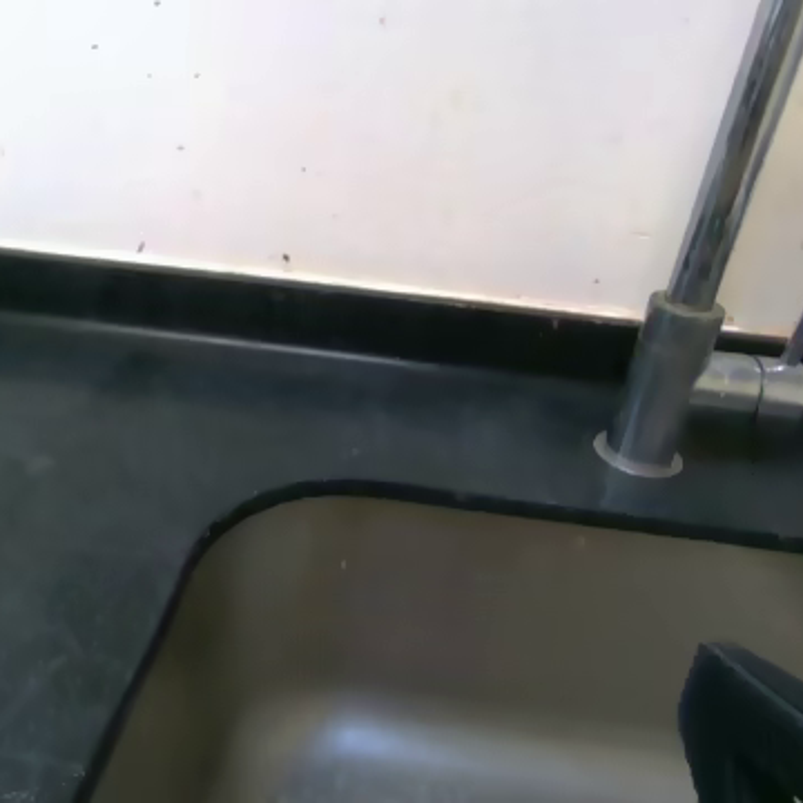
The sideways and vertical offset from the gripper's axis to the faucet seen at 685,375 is 0.180 metres to the right and 0.088 metres down.
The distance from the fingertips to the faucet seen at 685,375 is 0.339 metres.
